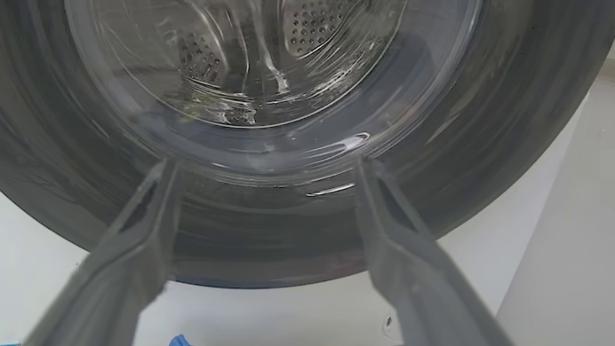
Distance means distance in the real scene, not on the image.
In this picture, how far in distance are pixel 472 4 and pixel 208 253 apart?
0.295m

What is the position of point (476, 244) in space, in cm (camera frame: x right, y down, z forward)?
(19.0, 8.1, 51.6)

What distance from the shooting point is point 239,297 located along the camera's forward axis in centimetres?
47.3

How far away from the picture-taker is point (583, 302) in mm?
722

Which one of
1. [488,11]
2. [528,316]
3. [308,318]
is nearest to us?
[488,11]

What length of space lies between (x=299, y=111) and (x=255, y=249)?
134 mm

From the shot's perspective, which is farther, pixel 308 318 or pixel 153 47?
pixel 308 318

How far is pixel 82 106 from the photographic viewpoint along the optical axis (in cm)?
31.2

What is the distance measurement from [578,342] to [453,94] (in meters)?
0.508

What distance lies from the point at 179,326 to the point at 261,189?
0.690 feet

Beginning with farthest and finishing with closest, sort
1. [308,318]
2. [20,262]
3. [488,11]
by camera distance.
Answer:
[308,318], [20,262], [488,11]

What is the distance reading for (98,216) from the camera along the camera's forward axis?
13.34 inches

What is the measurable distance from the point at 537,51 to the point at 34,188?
392mm

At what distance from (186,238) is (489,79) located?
0.281 m

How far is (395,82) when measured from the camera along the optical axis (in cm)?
39.8

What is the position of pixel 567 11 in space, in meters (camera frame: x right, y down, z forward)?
(0.186, -0.117, 0.317)

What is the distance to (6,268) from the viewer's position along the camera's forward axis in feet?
1.266

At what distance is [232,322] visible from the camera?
1.617 ft

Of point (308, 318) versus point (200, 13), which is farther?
point (308, 318)

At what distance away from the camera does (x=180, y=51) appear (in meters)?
0.352

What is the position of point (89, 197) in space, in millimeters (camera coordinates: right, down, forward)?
(-172, 20, 331)

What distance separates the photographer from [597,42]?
1.077 feet
